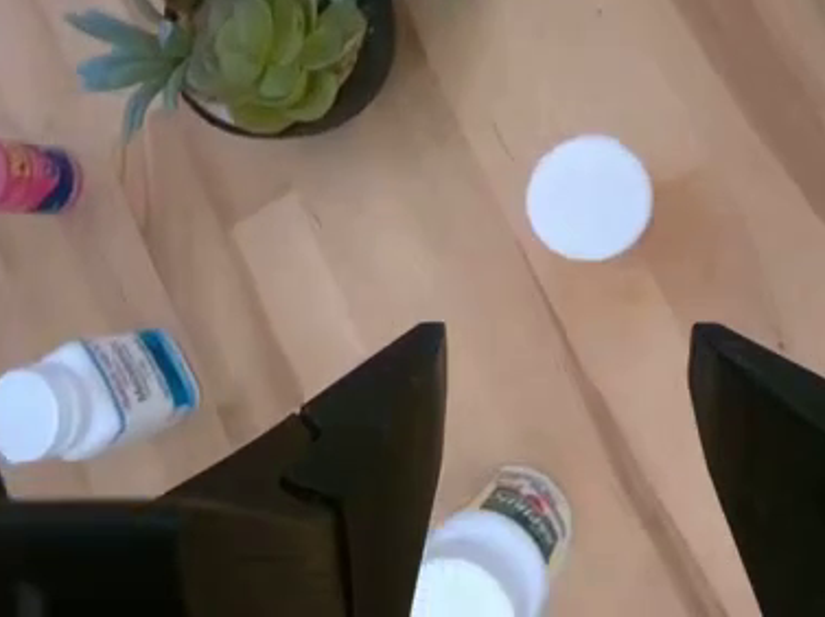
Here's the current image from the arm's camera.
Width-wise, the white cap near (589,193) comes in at 0.044 meters.
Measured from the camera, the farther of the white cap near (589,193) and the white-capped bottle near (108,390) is the white-capped bottle.
